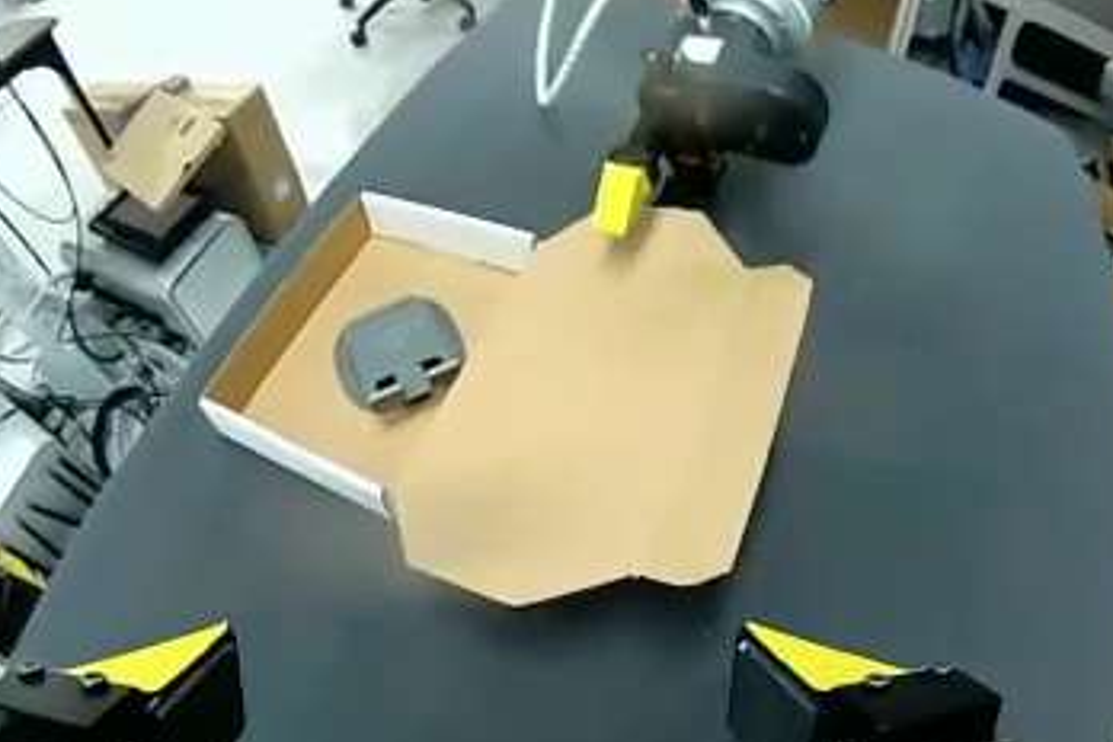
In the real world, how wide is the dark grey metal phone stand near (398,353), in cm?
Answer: 8.2 cm
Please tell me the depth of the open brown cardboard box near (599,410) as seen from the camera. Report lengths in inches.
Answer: 13.4 in
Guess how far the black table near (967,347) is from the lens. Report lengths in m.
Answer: 0.396 m
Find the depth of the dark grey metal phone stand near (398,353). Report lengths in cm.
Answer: 41.8 cm
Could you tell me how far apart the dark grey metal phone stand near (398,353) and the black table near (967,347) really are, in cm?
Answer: 40.1 cm
